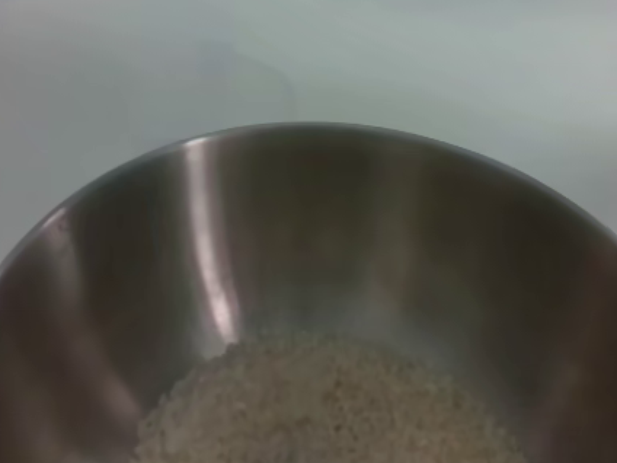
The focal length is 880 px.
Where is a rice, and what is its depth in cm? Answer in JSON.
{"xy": [329, 421], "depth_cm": 34.4}
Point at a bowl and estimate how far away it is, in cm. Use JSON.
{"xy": [320, 289], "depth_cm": 37.6}
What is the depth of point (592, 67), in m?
0.517
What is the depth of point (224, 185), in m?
0.360
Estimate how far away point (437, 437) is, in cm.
33.7
